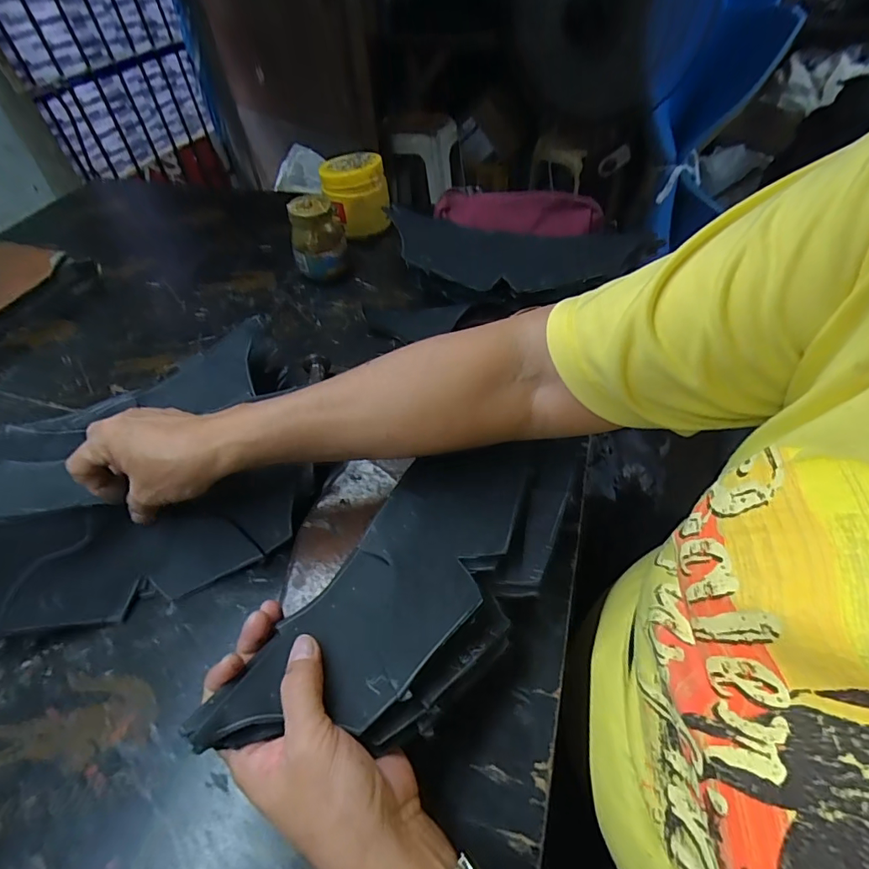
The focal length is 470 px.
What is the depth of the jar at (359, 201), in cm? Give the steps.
Edges: (347, 153), (366, 238)
Actual size ≈ 13.4 cm
Size in pixels = sqrt((366 - 347)^2 + (238 - 153)^2) = 87 px
Depth = focal length * actual size / size in pixels = 470 * 13.4 / 87 = 72.4 cm
